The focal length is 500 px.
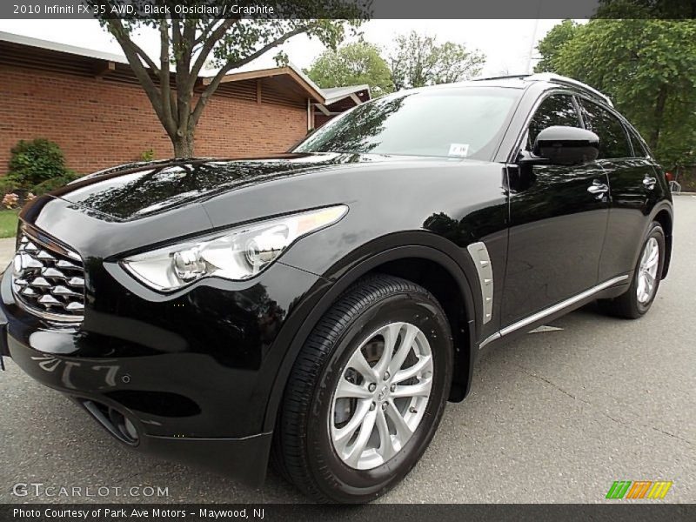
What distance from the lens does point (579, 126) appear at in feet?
10.5

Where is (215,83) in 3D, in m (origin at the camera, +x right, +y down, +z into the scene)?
(-3.10, -4.14, 11.58)

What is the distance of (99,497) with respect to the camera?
1.90 meters

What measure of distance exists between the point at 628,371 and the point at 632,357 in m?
0.26

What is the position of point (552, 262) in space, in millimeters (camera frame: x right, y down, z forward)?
(1099, 7, 2670)

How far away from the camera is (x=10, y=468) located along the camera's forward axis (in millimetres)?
2064

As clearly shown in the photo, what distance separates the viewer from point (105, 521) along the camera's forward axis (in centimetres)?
179

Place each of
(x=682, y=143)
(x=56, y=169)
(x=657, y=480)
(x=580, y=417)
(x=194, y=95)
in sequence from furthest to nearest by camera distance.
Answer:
(x=682, y=143) → (x=194, y=95) → (x=56, y=169) → (x=580, y=417) → (x=657, y=480)

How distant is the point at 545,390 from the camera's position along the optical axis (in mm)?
2887

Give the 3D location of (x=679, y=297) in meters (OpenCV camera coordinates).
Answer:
(3.26, 0.36, 4.87)

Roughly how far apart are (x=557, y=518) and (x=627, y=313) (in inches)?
107

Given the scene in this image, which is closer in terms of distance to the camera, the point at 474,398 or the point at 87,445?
the point at 87,445

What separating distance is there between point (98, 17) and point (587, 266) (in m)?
10.1

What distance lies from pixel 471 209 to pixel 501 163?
0.44 meters

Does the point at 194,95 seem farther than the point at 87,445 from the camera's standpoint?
Yes

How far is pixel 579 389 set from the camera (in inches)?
114

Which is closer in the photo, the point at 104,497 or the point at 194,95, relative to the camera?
the point at 104,497

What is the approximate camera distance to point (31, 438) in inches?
89.2

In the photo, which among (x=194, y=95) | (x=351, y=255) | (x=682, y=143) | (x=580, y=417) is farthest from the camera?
(x=682, y=143)

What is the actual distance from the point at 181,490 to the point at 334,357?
36.4 inches

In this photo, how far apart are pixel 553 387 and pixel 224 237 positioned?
229 cm

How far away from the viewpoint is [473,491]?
200cm

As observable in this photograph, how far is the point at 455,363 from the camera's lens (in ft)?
7.29
